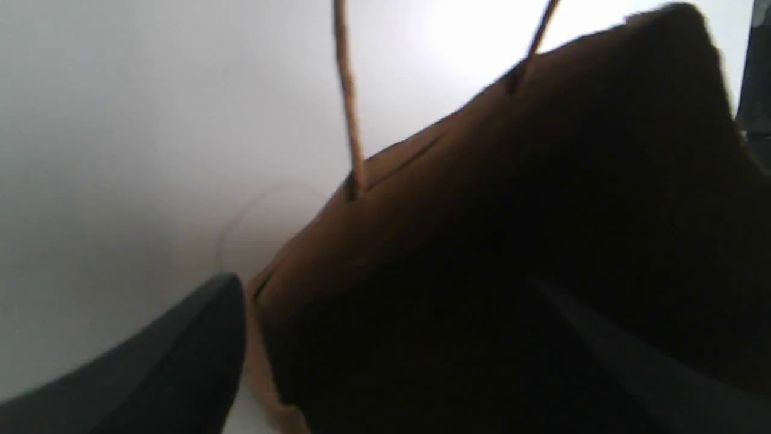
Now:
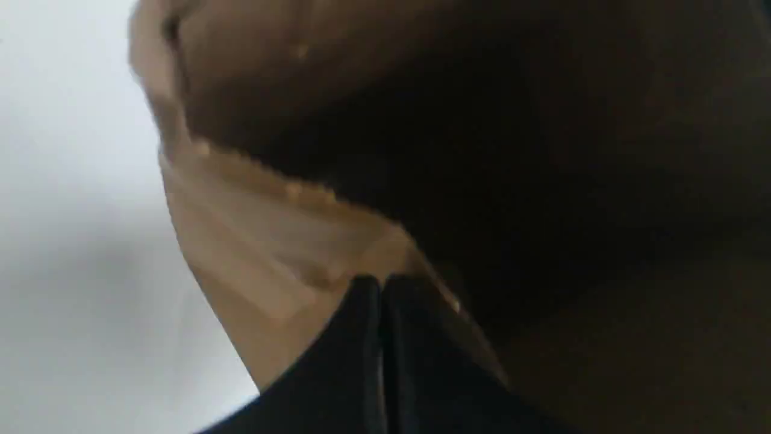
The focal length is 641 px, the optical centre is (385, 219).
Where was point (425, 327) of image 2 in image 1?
on the gripper
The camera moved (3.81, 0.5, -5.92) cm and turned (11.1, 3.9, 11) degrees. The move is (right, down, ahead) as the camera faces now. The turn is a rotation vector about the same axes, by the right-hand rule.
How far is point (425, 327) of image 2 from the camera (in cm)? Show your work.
Match in image 1: it moves with the camera, so can't triangulate
Depth by eye ≈ 5.6 cm
